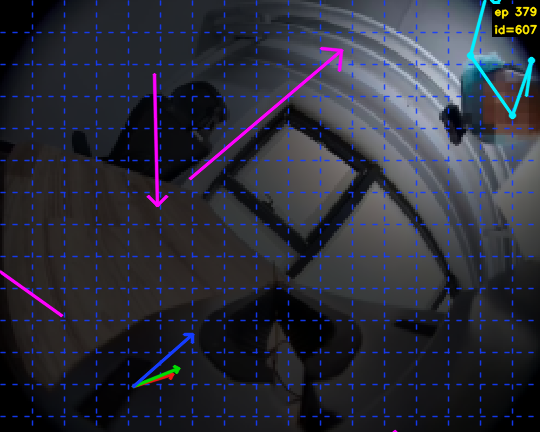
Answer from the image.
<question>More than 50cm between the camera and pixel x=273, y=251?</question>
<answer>Yes</answer>
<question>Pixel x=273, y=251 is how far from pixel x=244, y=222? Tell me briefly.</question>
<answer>Straight-line distance, pixel x=244, y=222 to pixel x=273, y=251: 30.4cm.</answer>
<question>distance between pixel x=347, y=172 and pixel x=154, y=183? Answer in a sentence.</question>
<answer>The 3D distance between pixel x=347, y=172 and pixel x=154, y=183 comes to 117.8cm.</answer>
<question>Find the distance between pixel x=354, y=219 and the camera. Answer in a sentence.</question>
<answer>From where the picture was taken, pixel x=354, y=219 is about 90.5cm away.</answer>
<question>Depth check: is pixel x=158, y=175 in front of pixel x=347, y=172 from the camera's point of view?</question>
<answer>Yes</answer>
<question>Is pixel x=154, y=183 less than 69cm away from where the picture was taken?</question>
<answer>Yes</answer>
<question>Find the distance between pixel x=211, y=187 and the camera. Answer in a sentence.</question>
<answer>Pixel x=211, y=187 lies at roughly 94.2cm from the camera.</answer>
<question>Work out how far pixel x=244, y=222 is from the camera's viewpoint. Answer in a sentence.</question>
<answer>Relative to the camera, pixel x=244, y=222 sits at a depth of 97.9cm.</answer>
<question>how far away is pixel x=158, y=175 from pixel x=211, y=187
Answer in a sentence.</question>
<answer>The 3D distance between pixel x=211, y=187 and pixel x=158, y=175 comes to 40.4cm.</answer>
